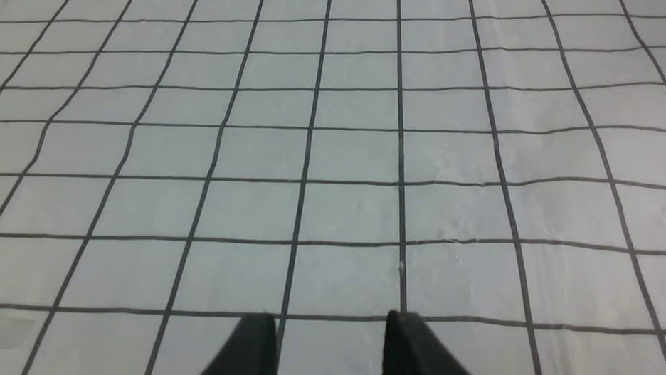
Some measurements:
- In terms of distance from the camera, does the spot at (468, 164) exceed the spot at (125, 57)?
[A] Yes
[B] No
- [B]
- What distance separates the spot at (371, 24) from the camera?
[A] 424 mm
[B] 888 mm
[C] 1862 mm
- [A]
- What's the spatial distance between the spot at (591, 10) and the spot at (434, 238)?
[A] 230 mm
[B] 132 mm
[C] 703 mm
[D] 402 mm
- [A]
- what depth is the spot at (543, 155) at
[A] 328 mm
[B] 156 mm
- [A]
- What's the camera's distance to the spot at (434, 238)?
[A] 508 mm
[B] 289 mm
- [B]
- What's the depth to the spot at (591, 10)?
[A] 205 mm
[B] 618 mm
[C] 428 mm
[D] 296 mm
- [C]
- Camera-to-spot at (22, 362) range?
[A] 155 mm
[B] 245 mm
[C] 389 mm
- [B]
- In the actual world, the spot at (125, 57) is how far from the spot at (371, 24)?
[A] 160 mm
[B] 488 mm
[C] 91 mm
[D] 279 mm
- [A]
